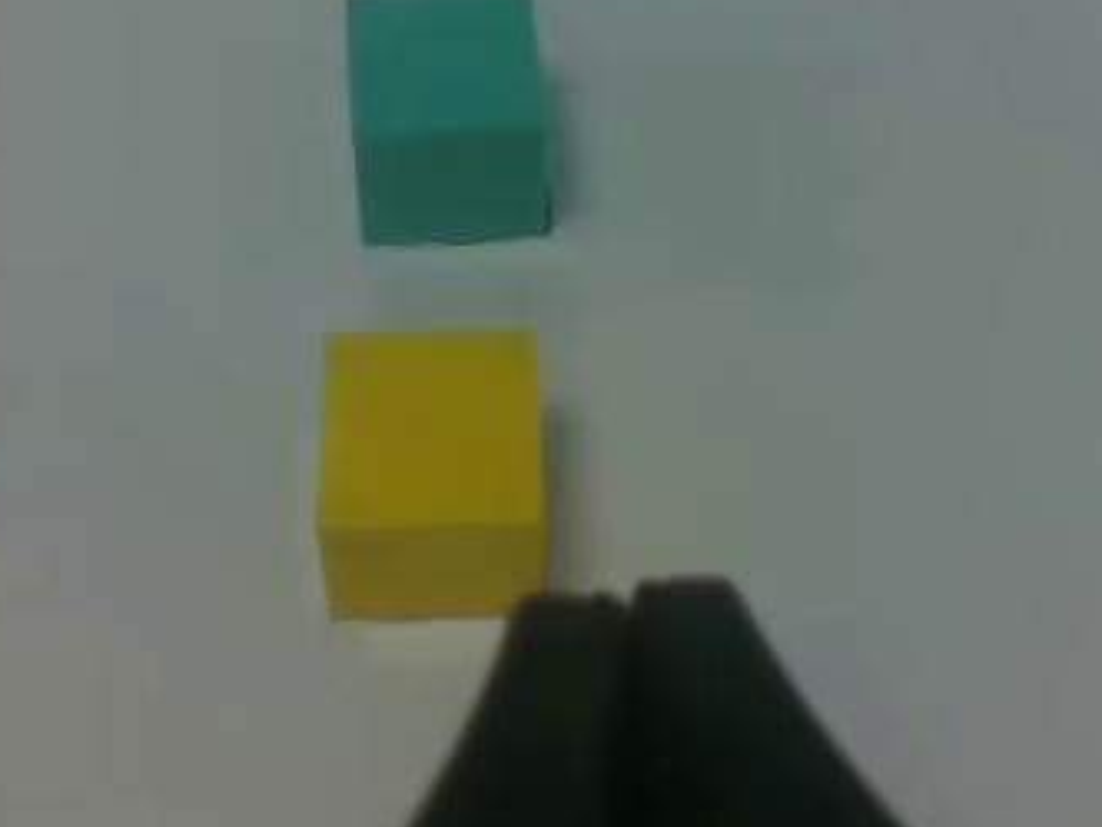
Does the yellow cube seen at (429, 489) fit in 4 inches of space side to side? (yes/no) yes
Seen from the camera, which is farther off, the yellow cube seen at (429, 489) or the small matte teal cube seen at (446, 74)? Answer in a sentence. The small matte teal cube is deeper.
